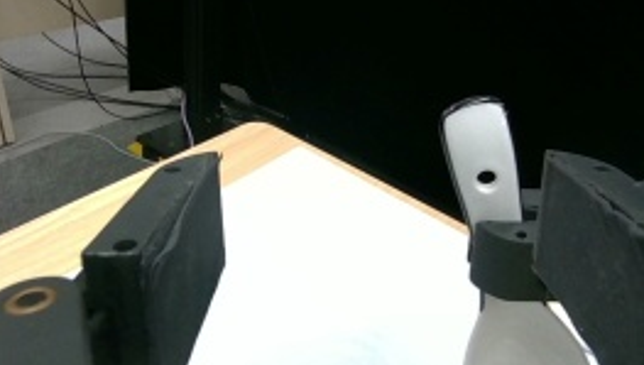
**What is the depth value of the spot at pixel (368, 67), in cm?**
That's 129.4 cm.

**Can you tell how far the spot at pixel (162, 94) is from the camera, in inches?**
78.3 in.

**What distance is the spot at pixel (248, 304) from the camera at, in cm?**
Close to 39.6 cm.

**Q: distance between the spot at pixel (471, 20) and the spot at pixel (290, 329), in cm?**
The distance is about 88.2 cm.

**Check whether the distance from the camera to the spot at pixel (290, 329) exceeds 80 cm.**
no

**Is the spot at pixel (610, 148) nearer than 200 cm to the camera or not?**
yes

